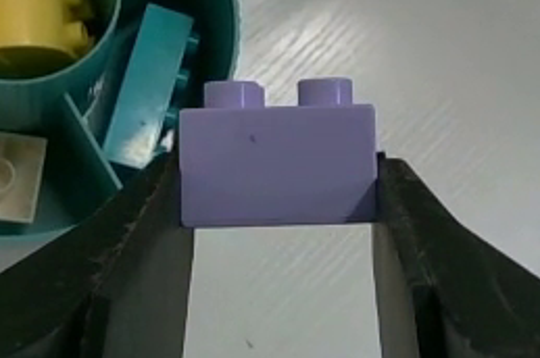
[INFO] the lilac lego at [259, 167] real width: 1.9 centimetres
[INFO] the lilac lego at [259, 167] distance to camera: 13.1 centimetres
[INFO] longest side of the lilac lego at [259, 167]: 3.1 centimetres
